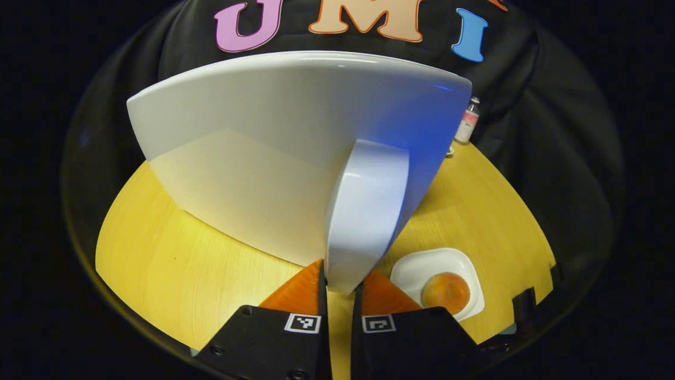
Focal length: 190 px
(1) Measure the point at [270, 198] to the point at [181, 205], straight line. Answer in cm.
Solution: about 21.7 centimetres
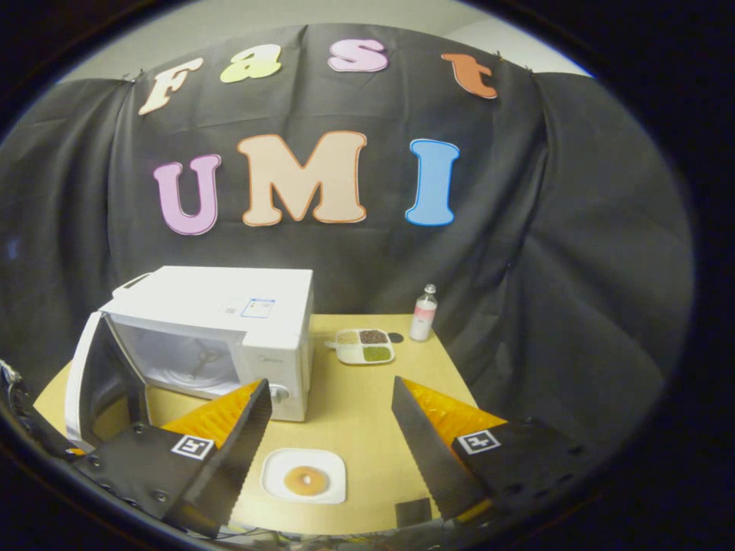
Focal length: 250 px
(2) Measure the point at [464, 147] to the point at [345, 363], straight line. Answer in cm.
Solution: about 75.8 centimetres
